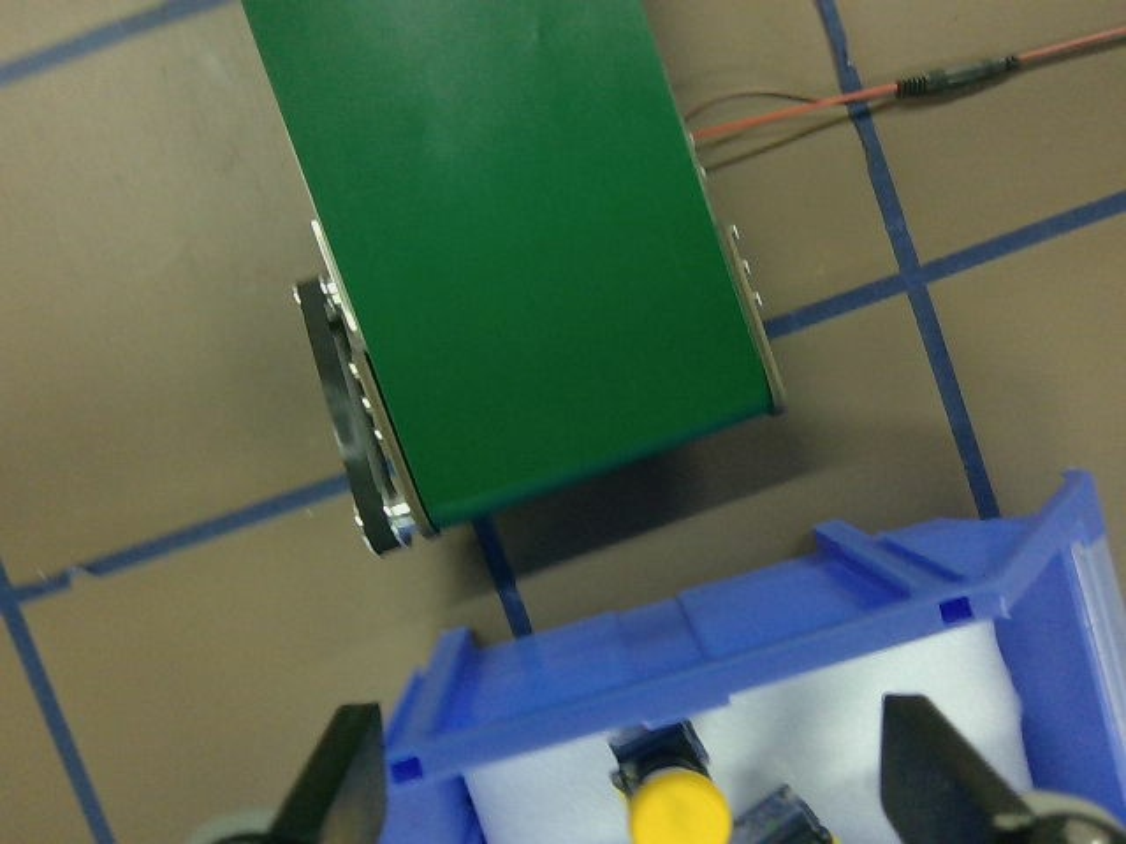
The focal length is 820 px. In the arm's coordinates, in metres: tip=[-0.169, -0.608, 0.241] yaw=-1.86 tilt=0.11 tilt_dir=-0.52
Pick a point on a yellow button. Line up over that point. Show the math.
Yellow button: at (678, 807)
Spot straight below the gripper: (581, 537)
Offset right in the picture ≈ 0.030 m
Offset up in the picture ≈ -0.085 m
Picture right, in the arm's axes = (cos(yaw), sin(yaw)) = (cos(-1.86), sin(-1.86)) = (-0.285, -0.958)
Picture up, in the arm's axes = (-sin(yaw), cos(yaw)) = (0.958, -0.285)
Move = offset right × picture right + offset up × picture up = 0.030 × (-0.285, -0.958) + (-0.085) × (0.958, -0.285) = (-0.090, -0.005) m
Target = tip + move = (-0.169, -0.608) + (-0.090, -0.005) = (-0.259, -0.613) m
Length of the move = √((-0.090)² + (-0.005)²) = 0.090 m
Already lined up (within 0.02 m)? 0.090 ≥ 0.02, so no
